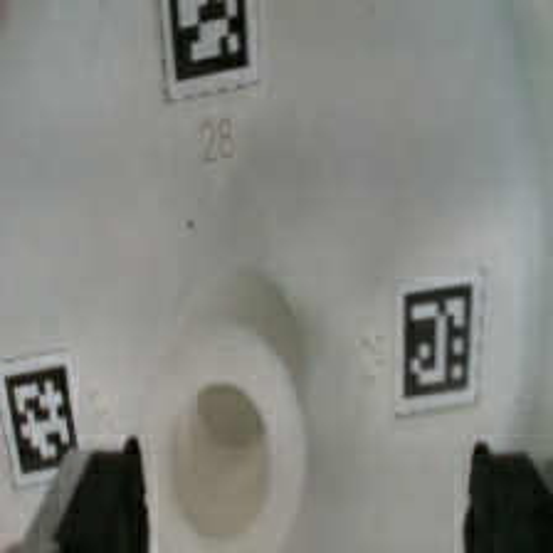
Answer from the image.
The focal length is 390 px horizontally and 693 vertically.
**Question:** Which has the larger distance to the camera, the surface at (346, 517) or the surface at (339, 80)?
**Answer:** surface at (346, 517)

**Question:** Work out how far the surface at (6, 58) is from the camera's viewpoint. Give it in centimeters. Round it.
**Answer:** 11

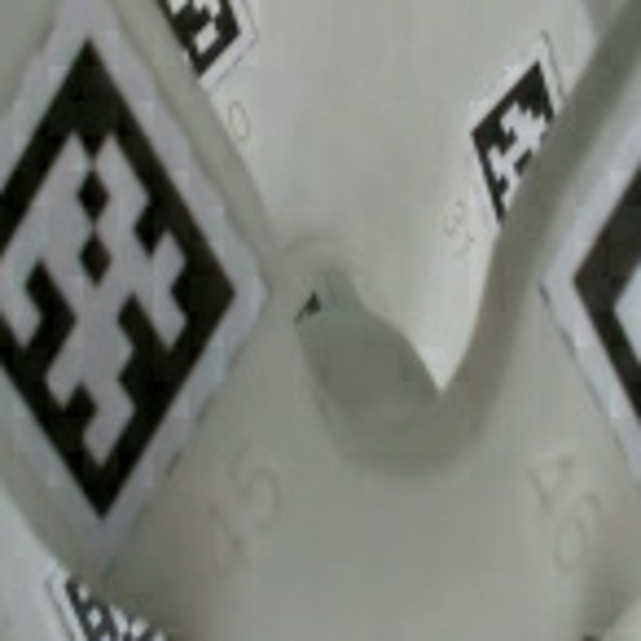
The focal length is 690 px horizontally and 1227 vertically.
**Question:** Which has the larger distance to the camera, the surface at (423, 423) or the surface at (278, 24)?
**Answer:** surface at (278, 24)

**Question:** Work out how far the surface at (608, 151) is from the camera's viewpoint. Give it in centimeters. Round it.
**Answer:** 7

